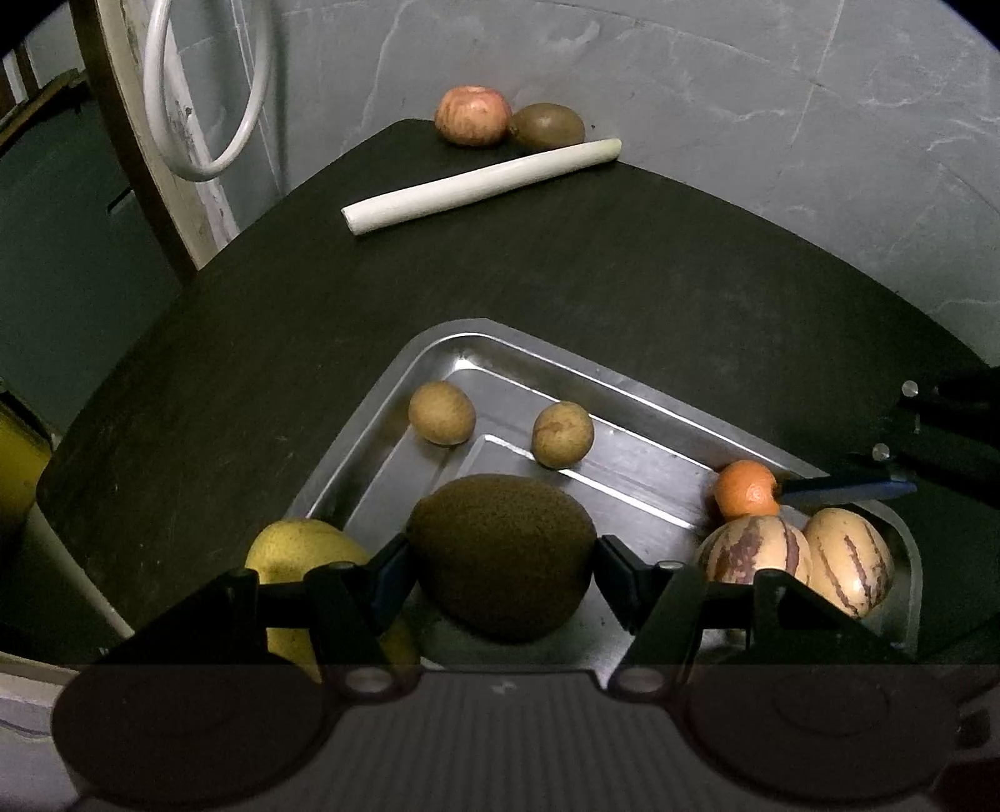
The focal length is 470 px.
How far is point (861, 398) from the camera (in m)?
0.251
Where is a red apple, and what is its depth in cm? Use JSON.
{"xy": [472, 116], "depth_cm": 33.1}
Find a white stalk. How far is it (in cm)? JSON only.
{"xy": [482, 185], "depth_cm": 30.0}
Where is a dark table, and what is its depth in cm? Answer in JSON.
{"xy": [625, 250], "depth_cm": 29.9}
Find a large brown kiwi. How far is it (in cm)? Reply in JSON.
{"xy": [504, 553], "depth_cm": 14.0}
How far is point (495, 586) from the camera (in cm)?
13.8
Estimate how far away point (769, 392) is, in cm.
24.7
